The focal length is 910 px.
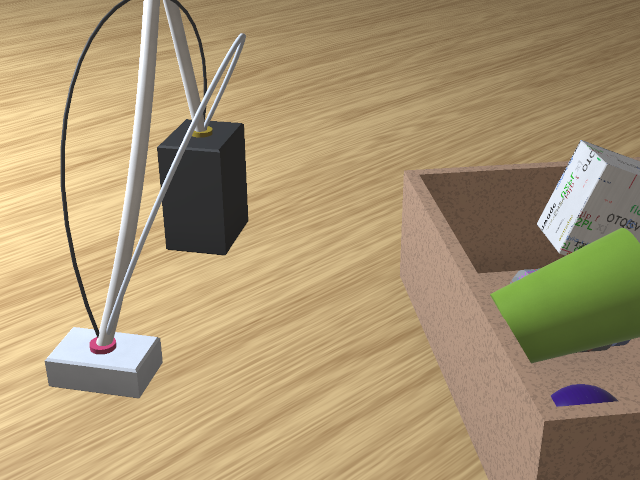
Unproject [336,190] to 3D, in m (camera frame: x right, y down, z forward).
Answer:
(0.021, -0.063, 1.160)

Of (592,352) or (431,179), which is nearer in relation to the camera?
(592,352)

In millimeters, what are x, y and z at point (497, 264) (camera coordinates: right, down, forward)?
(187, 26, 957)

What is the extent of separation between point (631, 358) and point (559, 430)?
0.955 feet

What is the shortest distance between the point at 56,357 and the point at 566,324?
1.385 ft

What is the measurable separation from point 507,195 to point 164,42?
3.539 ft

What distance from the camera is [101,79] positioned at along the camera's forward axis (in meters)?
1.59

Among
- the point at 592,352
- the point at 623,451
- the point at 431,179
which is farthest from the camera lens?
the point at 431,179

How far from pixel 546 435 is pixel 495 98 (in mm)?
1003

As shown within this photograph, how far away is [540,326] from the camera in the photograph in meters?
0.65

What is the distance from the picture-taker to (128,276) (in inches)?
29.72

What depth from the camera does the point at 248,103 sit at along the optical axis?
147.1 centimetres

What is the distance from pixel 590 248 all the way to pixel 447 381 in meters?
0.19

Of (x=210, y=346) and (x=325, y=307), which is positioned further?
(x=325, y=307)

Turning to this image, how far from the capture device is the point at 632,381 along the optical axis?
2.581ft

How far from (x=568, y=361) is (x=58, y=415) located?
1.459 ft

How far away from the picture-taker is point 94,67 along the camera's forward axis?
1658 millimetres

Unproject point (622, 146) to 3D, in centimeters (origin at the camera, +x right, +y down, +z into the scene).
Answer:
(43.0, -13.3, 129.3)

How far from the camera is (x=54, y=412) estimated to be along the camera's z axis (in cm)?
75.7

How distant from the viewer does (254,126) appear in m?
1.37

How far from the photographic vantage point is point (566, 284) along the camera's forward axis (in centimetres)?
65.5

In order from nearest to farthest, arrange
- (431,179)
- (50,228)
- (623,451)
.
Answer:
(623,451)
(431,179)
(50,228)

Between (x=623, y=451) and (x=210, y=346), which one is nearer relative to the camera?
(x=623, y=451)
